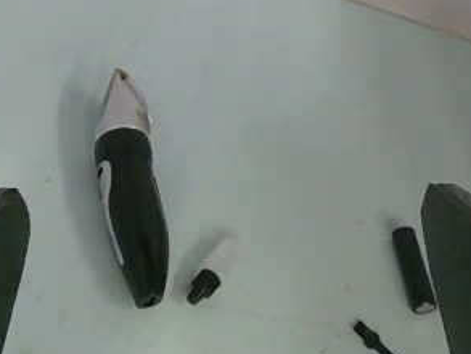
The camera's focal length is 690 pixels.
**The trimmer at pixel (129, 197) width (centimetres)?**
3.9cm

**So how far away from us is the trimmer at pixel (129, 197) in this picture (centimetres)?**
46.1cm

